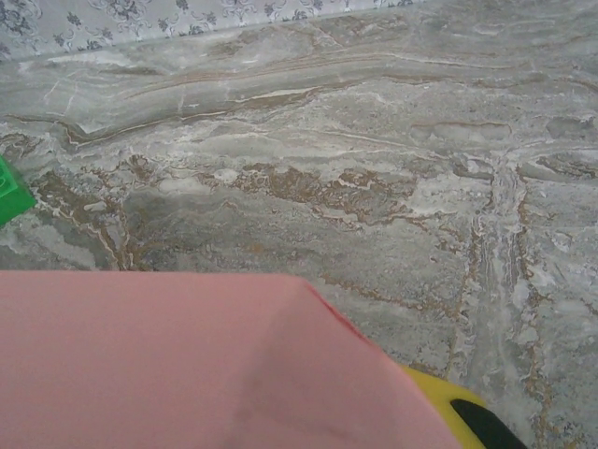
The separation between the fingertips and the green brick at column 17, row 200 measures 25.8 cm.
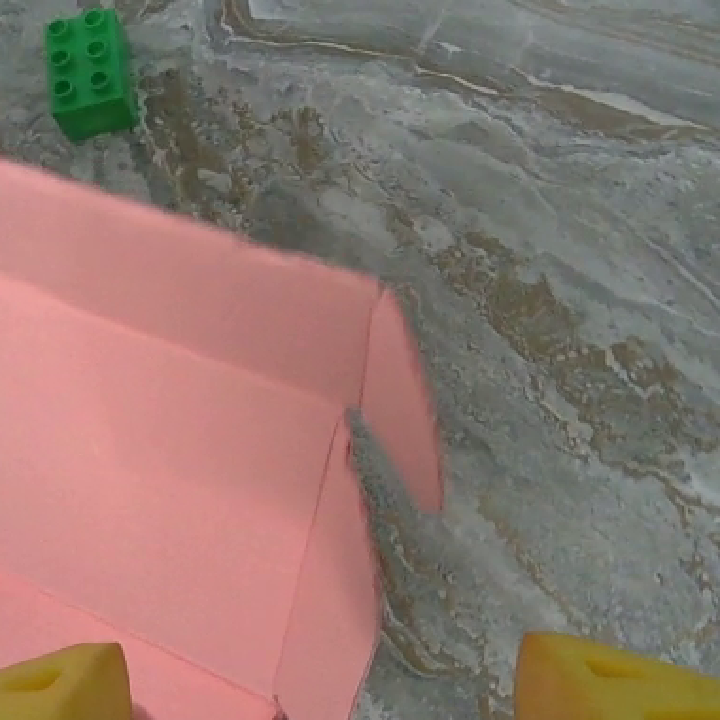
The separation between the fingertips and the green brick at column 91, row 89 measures 28.5 cm.
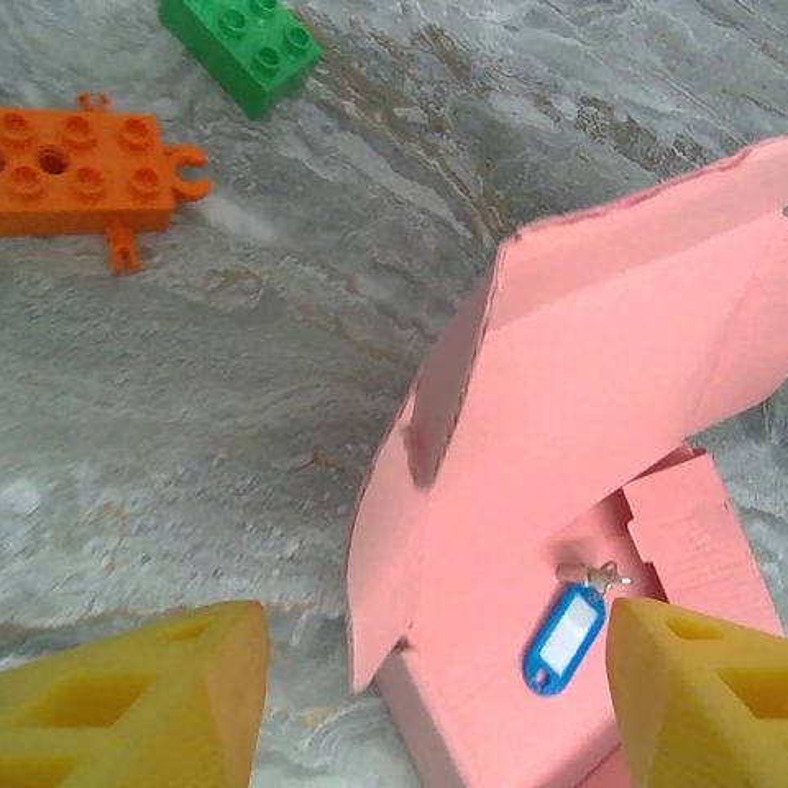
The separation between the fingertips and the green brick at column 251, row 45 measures 21.6 cm.
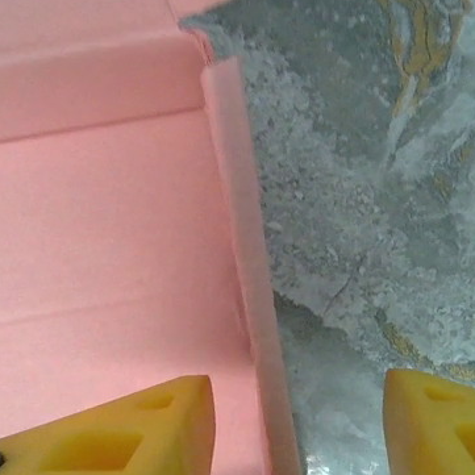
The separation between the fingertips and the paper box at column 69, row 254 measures 6.4 cm.
